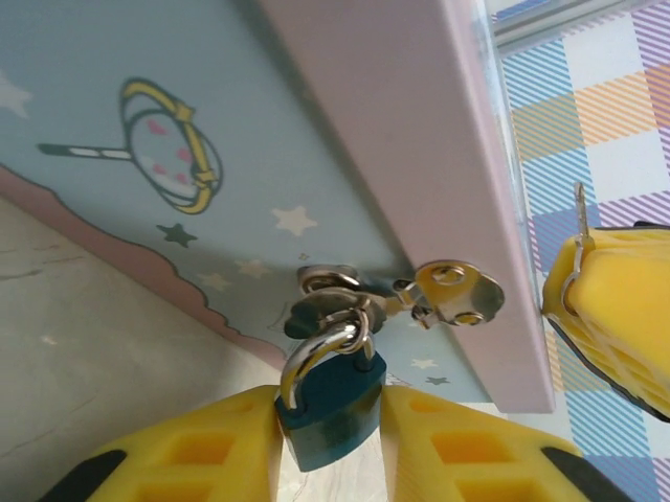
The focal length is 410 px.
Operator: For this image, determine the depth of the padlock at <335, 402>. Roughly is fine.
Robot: Roughly 8 centimeters.
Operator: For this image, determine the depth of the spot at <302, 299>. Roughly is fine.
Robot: Roughly 8 centimeters.
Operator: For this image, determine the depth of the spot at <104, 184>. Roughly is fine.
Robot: Roughly 6 centimeters.
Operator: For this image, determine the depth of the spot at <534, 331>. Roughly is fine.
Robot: Roughly 8 centimeters.
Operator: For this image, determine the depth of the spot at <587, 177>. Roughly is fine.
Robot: Roughly 60 centimeters.
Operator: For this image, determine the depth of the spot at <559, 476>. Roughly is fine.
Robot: Roughly 6 centimeters.
